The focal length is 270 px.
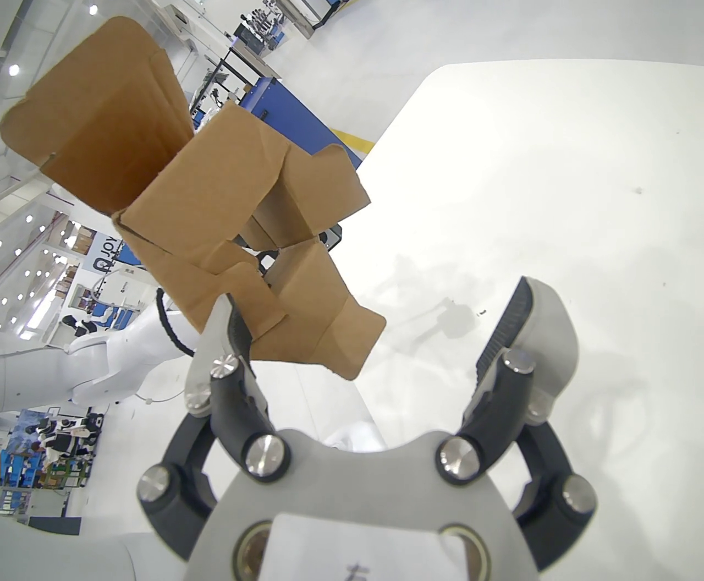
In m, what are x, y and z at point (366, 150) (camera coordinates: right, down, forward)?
(0.052, -1.013, 2.051)

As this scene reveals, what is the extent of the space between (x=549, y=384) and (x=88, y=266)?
19.983ft

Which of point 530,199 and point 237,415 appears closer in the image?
point 237,415

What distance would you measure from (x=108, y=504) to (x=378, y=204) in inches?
200.65

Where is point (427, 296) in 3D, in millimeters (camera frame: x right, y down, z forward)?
(99, 24, 390)

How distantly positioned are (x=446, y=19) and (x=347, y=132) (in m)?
1.179

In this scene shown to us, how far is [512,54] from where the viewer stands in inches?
56.54

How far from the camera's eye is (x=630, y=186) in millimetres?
276

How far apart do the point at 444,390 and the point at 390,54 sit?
3153 millimetres

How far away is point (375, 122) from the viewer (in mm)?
2114

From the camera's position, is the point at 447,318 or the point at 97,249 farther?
the point at 97,249

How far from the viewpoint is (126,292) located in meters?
4.309

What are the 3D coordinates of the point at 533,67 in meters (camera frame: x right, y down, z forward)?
(0.286, -0.356, 0.423)

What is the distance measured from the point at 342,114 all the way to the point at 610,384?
9.846 ft

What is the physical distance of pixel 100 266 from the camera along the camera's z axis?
13.646 feet

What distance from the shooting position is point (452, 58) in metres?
1.783

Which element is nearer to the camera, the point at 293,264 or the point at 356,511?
the point at 356,511

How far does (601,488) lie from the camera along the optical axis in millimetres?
208

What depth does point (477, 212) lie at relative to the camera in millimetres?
390

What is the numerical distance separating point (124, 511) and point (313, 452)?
4.520 meters

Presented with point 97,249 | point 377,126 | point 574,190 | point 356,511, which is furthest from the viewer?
point 97,249

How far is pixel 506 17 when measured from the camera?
5.218 ft

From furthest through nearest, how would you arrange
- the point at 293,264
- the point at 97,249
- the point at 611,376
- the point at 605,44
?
the point at 97,249 → the point at 605,44 → the point at 611,376 → the point at 293,264
